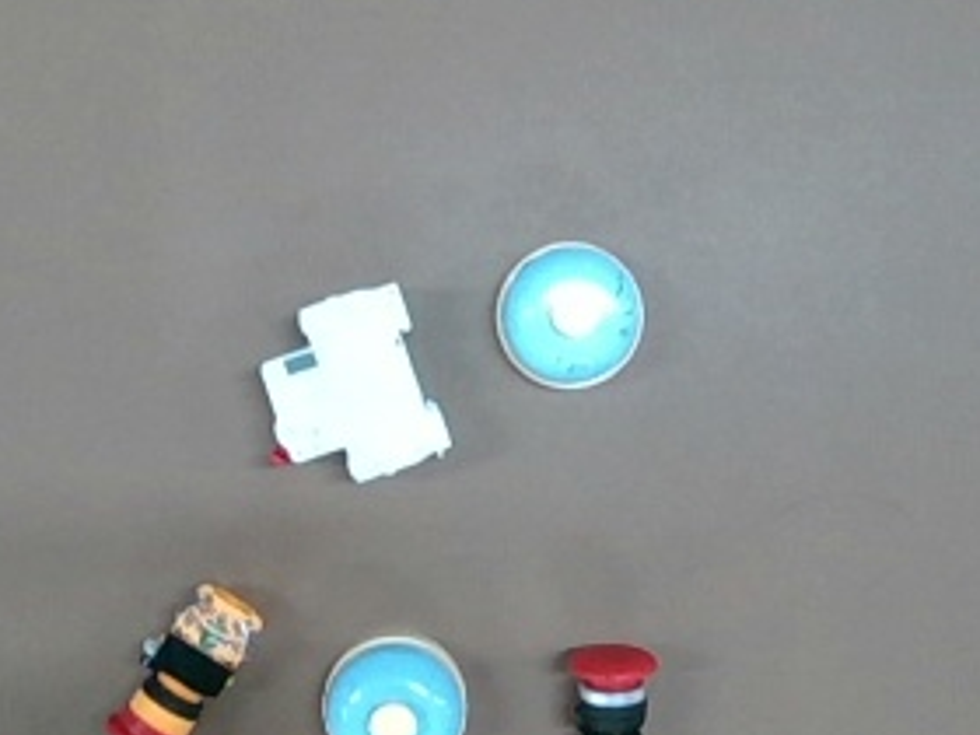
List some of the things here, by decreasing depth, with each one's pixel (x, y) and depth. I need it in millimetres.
- white toy: [355, 390], 570 mm
- blue round lid: [568, 313], 566 mm

